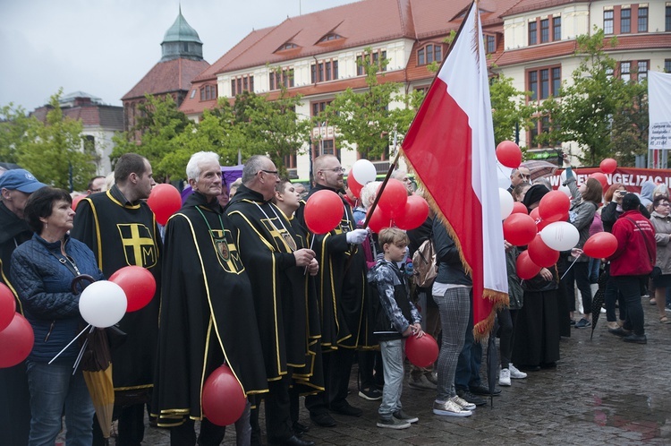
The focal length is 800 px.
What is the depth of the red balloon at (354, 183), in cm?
894.5
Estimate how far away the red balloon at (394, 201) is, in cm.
692.2
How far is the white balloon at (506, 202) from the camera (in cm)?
772.7
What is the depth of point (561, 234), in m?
7.95
